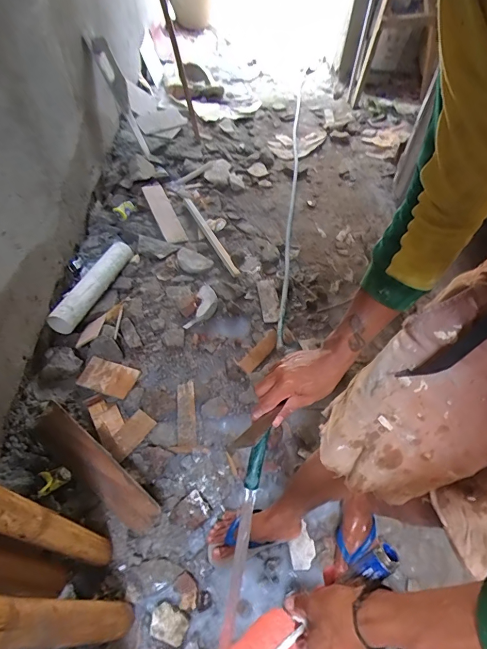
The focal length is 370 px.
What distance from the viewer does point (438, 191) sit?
0.372m

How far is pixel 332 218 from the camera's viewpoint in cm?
187.0

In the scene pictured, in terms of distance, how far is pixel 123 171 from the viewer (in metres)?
2.029

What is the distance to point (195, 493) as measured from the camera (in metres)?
0.995

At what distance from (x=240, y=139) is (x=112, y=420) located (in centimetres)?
191.2

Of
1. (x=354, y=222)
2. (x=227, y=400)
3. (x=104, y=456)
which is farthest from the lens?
(x=354, y=222)

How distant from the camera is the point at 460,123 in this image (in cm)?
28.7

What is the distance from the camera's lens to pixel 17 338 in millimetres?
1129

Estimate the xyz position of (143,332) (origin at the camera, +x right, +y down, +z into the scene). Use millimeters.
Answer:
(-363, 29, 1358)

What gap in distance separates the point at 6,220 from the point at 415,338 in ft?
3.723

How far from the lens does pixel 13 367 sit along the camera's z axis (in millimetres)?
1095

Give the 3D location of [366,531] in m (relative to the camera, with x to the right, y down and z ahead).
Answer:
(0.308, 0.520, 0.937)

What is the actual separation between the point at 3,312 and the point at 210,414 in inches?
26.37

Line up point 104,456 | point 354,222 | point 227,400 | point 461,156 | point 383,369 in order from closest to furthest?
point 461,156, point 383,369, point 104,456, point 227,400, point 354,222

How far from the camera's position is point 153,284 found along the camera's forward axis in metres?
1.519

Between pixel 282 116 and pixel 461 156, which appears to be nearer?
pixel 461 156

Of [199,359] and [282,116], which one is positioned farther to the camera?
[282,116]

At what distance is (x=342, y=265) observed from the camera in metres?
1.634

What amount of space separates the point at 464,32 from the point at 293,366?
0.380 meters

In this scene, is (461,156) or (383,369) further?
(383,369)

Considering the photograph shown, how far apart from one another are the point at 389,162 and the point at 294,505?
81.53 inches

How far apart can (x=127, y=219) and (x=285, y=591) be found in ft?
5.214

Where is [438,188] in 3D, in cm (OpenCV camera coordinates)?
(19.2, -13.5, 36.8)
